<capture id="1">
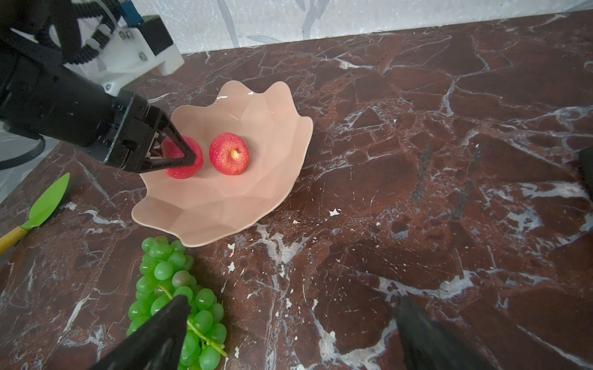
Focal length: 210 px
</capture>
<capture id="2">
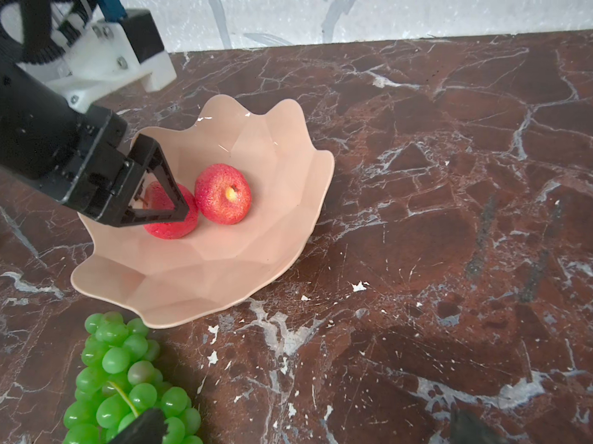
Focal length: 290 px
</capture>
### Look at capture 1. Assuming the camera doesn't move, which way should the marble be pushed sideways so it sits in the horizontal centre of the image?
left

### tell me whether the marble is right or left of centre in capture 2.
right

